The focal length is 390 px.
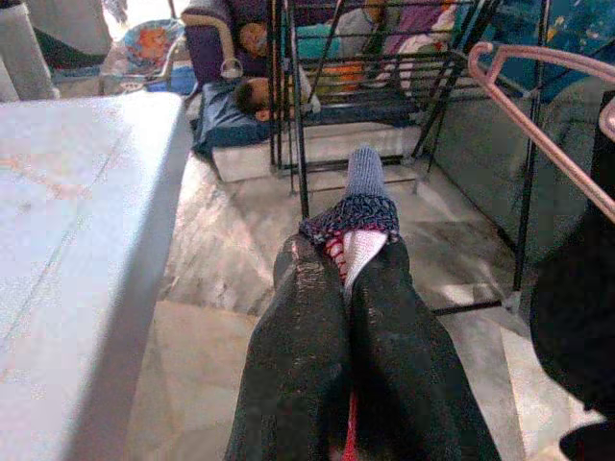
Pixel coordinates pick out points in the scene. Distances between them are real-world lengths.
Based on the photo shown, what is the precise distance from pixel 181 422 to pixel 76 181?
27.99 inches

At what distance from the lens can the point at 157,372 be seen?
0.879m

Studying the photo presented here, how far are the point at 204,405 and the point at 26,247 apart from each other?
28.86 inches

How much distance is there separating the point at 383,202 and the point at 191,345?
93.8 centimetres

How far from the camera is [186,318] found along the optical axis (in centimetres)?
98.8

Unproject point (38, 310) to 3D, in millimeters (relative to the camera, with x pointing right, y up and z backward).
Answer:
(-112, -34, -160)

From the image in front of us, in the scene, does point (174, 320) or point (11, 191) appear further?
point (174, 320)

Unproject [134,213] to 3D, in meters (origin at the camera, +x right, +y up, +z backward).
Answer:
(-0.097, 0.009, -0.214)

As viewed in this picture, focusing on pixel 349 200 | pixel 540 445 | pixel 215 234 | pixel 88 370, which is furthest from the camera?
pixel 215 234

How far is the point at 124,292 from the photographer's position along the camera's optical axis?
7.04 inches

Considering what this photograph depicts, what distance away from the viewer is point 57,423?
125 mm

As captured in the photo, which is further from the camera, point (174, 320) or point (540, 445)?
point (174, 320)

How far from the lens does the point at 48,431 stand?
0.405 feet

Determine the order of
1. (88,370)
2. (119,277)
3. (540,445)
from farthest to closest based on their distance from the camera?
(540,445)
(119,277)
(88,370)

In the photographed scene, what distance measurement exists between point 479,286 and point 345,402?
44.40 inches

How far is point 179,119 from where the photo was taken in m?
0.327

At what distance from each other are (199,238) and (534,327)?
97.3 cm

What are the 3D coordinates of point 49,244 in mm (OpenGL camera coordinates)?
(-129, -7, -193)

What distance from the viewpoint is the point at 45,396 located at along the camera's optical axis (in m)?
0.132

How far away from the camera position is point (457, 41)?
3.747 feet

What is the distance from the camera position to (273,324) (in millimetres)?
65

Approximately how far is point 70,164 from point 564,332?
1.609ft

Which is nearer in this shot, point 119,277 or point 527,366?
point 119,277
